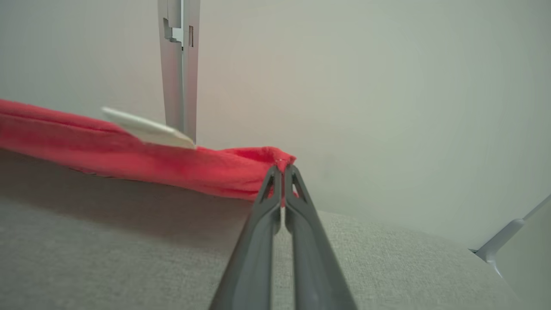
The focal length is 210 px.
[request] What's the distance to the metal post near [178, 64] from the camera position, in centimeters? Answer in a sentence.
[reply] As far as I can tell, the metal post near [178, 64] is 43.6 centimetres from the camera.
